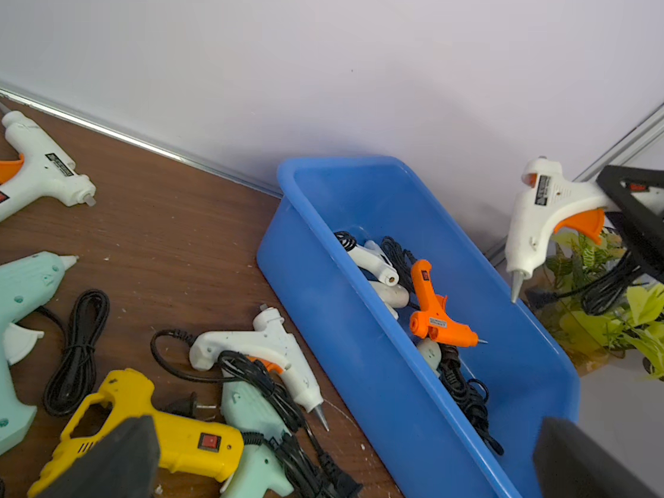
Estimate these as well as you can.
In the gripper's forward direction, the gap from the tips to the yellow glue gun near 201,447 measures 11.6 centimeters.
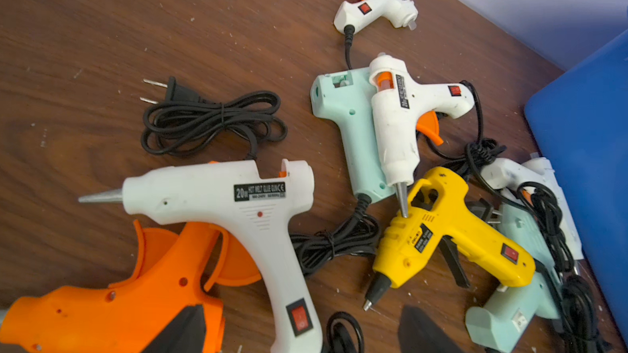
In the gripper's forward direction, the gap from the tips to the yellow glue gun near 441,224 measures 10.6 centimeters.
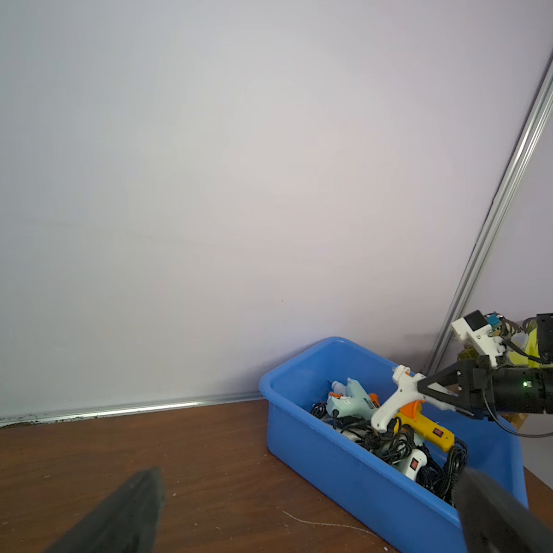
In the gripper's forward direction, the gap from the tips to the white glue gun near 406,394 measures 31.9 centimeters.
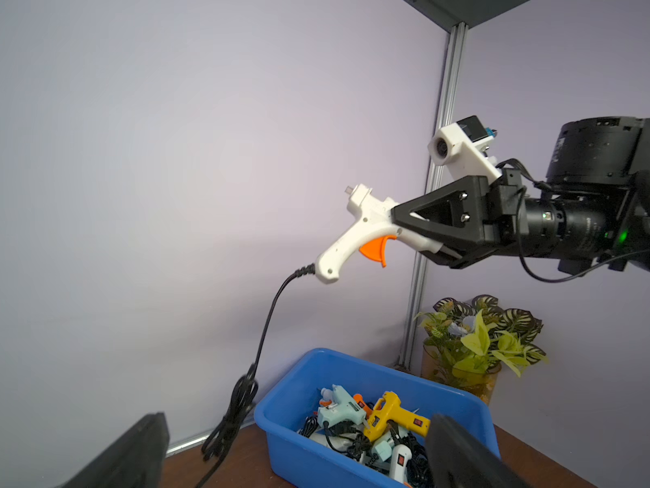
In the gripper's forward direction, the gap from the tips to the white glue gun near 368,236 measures 19.7 centimeters.
